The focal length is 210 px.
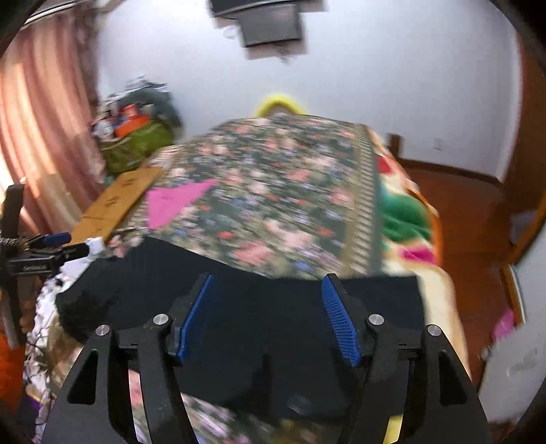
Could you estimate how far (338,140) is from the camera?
0.558m

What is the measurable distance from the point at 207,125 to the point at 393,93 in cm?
146.0

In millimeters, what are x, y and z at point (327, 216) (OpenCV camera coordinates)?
(115, -20, 390)

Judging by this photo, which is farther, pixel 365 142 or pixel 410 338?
pixel 365 142

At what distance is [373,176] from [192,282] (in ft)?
1.407

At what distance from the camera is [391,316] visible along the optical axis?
0.200m

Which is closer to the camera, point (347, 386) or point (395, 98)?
point (347, 386)

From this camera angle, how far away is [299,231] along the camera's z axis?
388 millimetres

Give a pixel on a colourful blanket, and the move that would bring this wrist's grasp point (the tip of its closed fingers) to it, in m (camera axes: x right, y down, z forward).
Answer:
(406, 219), offset (0.257, -0.051, 0.199)

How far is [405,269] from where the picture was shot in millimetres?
241

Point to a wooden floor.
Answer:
(471,212)

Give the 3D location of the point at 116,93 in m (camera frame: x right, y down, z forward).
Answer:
(-1.527, -1.353, 1.391)

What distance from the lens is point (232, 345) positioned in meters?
0.211

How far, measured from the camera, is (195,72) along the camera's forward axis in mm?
1232

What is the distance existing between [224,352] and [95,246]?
633 millimetres

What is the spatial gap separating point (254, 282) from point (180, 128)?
1808 millimetres

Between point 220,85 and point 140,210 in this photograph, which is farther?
point 220,85

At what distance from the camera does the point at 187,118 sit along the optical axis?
154.5 cm

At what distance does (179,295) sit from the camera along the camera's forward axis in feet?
0.870
